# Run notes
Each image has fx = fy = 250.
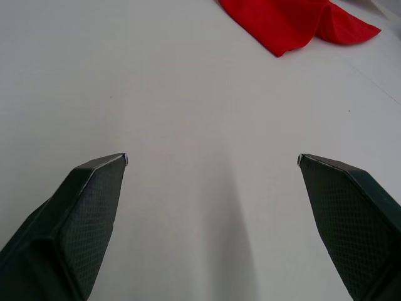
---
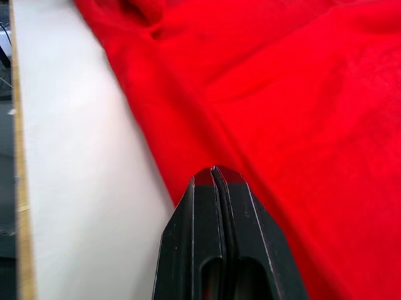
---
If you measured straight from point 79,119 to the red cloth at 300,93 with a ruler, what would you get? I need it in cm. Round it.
roughly 14 centimetres
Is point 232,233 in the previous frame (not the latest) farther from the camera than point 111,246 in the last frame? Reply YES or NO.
YES
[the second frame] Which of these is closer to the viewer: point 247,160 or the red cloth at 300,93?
point 247,160
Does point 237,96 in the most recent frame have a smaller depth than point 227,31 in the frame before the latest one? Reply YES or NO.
YES
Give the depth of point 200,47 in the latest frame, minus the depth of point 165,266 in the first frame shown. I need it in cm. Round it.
9 centimetres
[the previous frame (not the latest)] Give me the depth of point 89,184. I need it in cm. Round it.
roughly 7 centimetres
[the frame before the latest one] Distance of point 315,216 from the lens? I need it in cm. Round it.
roughly 9 centimetres
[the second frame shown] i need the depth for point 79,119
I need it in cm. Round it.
roughly 15 centimetres
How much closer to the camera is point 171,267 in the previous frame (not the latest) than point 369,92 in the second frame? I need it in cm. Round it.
4 centimetres
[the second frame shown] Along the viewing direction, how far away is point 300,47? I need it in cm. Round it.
roughly 19 centimetres
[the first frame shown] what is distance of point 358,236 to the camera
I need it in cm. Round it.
roughly 6 centimetres
